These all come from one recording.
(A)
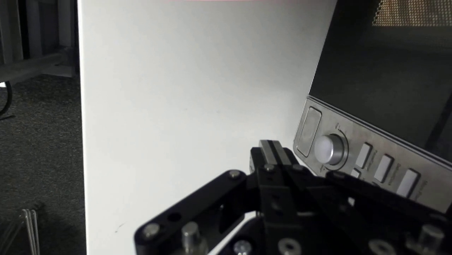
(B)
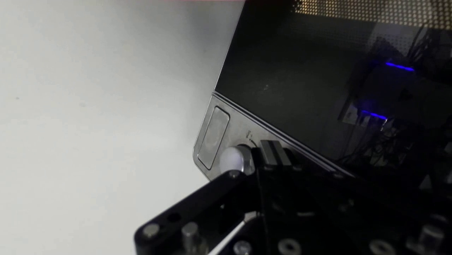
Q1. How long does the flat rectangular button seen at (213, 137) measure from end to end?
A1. 2 in, roughly.

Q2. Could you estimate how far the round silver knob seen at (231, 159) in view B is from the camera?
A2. About 8 in.

